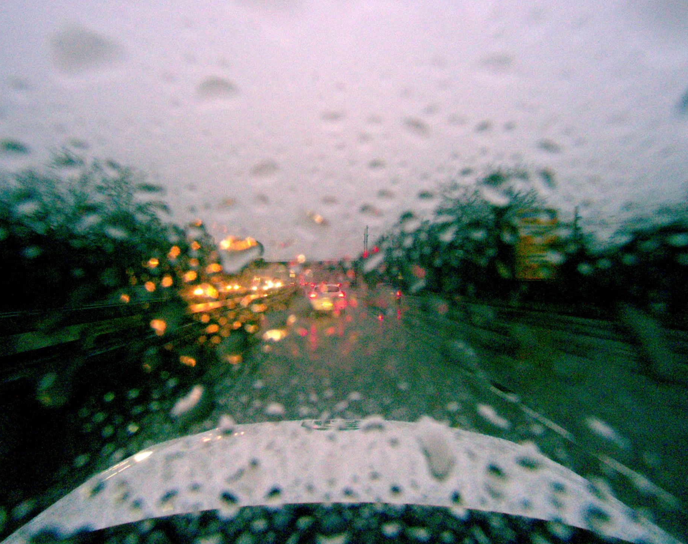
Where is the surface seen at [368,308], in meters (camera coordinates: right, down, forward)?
(1.53, 2.36, 23.70)

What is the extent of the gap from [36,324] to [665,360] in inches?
382

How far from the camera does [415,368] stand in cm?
640

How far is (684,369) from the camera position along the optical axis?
6244 mm

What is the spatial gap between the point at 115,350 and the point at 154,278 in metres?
43.4

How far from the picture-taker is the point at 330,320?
1635cm

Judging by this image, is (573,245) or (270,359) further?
(573,245)

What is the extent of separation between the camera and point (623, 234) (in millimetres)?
20553

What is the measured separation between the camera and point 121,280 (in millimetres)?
36935

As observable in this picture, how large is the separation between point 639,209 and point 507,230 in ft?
24.5

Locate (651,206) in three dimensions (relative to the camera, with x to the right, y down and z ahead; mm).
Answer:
(15915, -3345, 19840)

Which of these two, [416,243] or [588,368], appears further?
[416,243]

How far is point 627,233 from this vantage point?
20.5 metres

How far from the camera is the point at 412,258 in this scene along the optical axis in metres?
50.4

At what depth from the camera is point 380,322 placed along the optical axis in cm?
2360

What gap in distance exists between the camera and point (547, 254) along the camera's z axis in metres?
22.1

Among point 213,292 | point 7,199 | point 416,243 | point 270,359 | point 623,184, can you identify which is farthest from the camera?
point 416,243

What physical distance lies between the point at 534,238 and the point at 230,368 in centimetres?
2077

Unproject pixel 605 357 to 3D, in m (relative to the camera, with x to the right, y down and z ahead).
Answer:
(14.22, 4.65, 20.50)

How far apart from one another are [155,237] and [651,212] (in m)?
47.6

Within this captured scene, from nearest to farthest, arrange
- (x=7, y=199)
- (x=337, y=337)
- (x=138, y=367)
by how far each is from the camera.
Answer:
(x=138, y=367) → (x=337, y=337) → (x=7, y=199)

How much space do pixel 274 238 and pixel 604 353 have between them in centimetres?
3867
